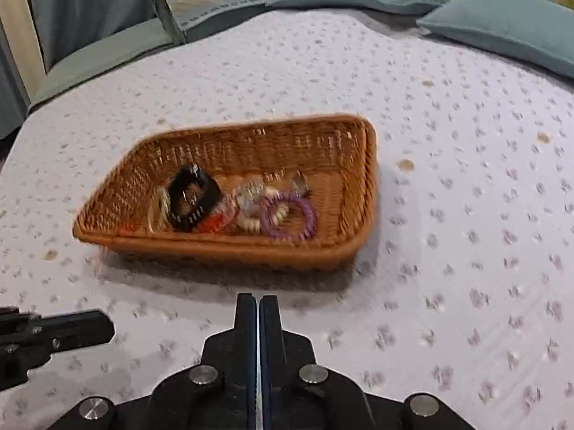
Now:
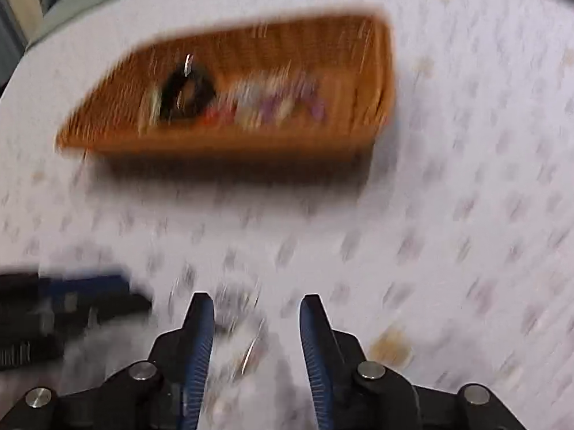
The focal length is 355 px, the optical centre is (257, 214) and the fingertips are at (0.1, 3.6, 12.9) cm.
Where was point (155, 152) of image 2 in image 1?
[166, 250]
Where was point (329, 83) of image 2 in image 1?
[320, 185]
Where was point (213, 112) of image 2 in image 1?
[218, 213]
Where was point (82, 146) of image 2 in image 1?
[98, 238]
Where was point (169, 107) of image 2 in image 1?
[177, 203]
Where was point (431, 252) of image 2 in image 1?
[402, 342]
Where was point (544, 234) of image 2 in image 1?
[505, 317]
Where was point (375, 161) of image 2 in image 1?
[358, 262]
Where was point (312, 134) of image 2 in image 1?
[305, 242]
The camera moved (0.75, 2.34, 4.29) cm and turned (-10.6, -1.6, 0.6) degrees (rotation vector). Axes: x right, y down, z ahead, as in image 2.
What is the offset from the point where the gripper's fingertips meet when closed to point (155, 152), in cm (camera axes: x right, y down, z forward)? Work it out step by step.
Match in image 1: (166, 250)
Lens distortion: too large to triangulate
Depth by eye: about 24.4 cm
Right of the camera: about -7.3 cm
Down from the camera: about -4.4 cm
Offset = (right, down, depth) - fingertips = (-7.3, -4.4, 24.4) - (0.1, 3.6, 12.9) = (-7.4, -8.0, 11.5) cm
Between the fingers? no
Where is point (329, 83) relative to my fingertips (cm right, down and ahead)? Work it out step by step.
Match in image 1: (320, 185)
Lens distortion: too large to triangulate
Depth by eye: about 30.9 cm
Right of the camera: about 6.6 cm
Down from the camera: about -12.1 cm
Offset = (right, down, depth) - fingertips = (6.6, -12.1, 30.9) - (0.1, 3.6, 12.9) = (6.5, -15.7, 18.0) cm
Between the fingers? no
